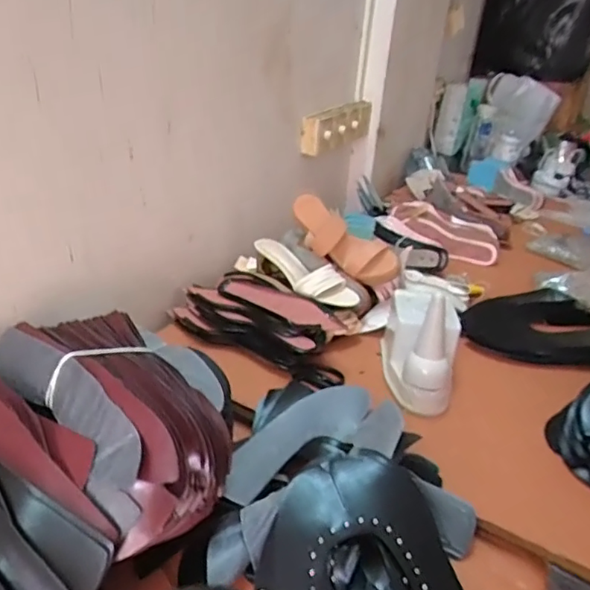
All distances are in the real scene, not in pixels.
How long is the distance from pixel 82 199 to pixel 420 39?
4.347 feet

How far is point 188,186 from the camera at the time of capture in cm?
100.5

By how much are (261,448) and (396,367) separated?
0.27 m

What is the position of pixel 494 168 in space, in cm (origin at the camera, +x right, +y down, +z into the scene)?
(68.2, -43.2, 194.9)

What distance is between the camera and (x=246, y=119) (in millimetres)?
1129

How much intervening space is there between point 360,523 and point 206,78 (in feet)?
2.44

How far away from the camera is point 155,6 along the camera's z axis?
0.81 meters

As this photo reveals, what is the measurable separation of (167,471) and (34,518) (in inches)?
4.65

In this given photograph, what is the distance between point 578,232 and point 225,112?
47.00 inches

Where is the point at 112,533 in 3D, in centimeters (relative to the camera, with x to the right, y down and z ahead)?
(-16.1, 20.9, 50.0)

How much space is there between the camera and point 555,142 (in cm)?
226.4

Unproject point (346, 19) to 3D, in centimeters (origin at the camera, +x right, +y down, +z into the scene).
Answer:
(12.6, -67.3, 139.1)

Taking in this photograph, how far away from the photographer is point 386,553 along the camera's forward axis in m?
0.62

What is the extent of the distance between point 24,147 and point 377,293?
25.59 inches

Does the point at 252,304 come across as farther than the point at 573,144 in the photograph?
No

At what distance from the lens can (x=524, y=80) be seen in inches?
100.55

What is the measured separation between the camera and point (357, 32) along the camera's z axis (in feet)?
4.82

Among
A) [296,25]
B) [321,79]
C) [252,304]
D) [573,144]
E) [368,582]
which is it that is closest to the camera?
[368,582]

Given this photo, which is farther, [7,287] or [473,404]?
[473,404]

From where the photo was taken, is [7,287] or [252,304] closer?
[7,287]

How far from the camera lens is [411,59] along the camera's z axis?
1.71 metres

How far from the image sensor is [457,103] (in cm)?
234.6

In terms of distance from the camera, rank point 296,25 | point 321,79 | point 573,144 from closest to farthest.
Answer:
point 296,25 < point 321,79 < point 573,144
